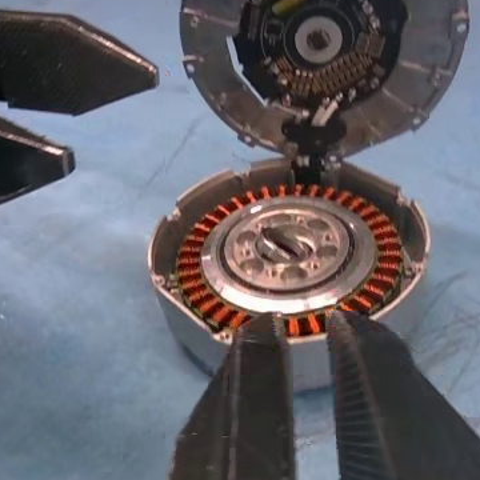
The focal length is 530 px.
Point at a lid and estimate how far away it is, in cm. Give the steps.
Position in the image: (332, 44)
Endpoints: (184, 52), (462, 52)
Span in pixels = 462 - 184 = 278 px
Physical span: about 9.3 cm
Distance = focal length * physical span / span in pixels = 530 * 9.3 / 278 = 17.7 cm
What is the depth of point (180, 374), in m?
0.19
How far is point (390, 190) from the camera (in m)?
0.20
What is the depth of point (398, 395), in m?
0.07
